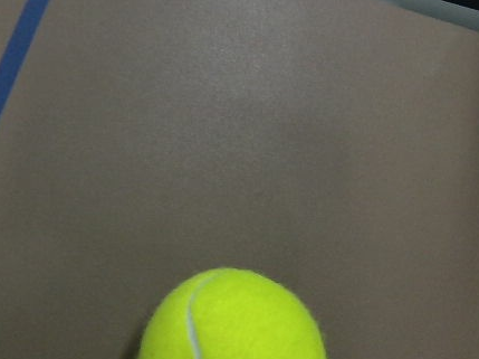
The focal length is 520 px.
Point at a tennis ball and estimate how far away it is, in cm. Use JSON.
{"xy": [229, 322], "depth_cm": 17.2}
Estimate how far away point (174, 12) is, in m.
0.263
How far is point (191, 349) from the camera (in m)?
0.169
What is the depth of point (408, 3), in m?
0.401
